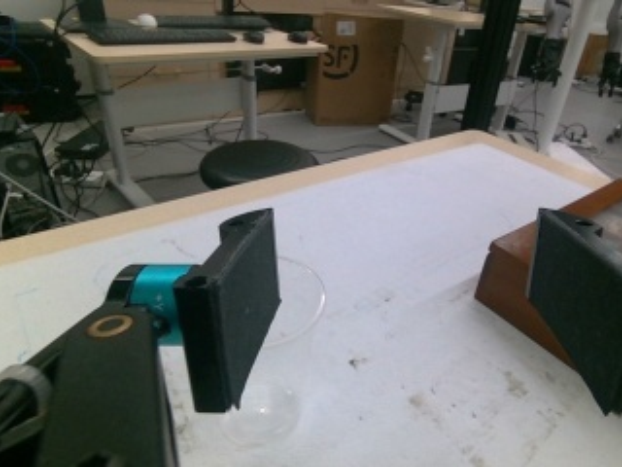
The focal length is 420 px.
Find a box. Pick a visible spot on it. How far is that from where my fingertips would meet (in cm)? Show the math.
Where the fingertips would meet: at (405, 240), depth ≈ 11.2 cm
Box: at (350, 74), depth ≈ 255.9 cm
Forward = object depth − fingertip depth = 255.9 − 11.2 = 244.7 cm
Right of the fingertips ≈ -11.2 cm
Down from the fingertips ≈ -96.3 cm
Total distance = √(forward² + right² + down²) = √(244.7² + (-11.2)² + (-96.3)²) = 263.2 cm
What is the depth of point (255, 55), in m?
1.40
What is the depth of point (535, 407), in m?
0.29
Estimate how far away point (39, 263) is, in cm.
35.6
